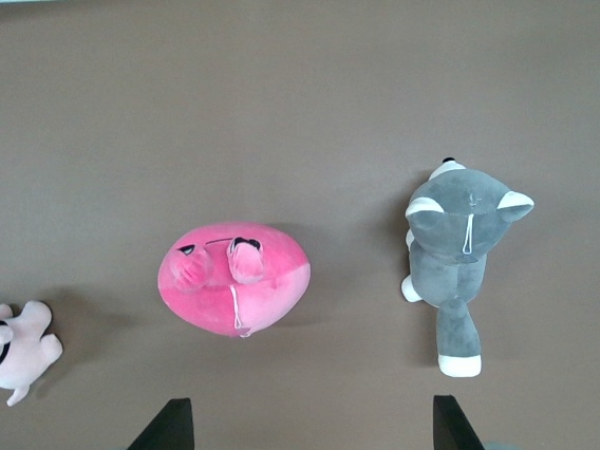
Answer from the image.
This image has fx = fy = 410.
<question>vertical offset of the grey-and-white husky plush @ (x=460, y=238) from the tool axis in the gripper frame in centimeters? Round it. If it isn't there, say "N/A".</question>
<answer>4cm up</answer>
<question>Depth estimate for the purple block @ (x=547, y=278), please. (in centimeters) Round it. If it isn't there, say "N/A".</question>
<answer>N/A</answer>
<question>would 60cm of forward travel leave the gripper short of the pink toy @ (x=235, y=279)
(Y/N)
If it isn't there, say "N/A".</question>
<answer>N</answer>
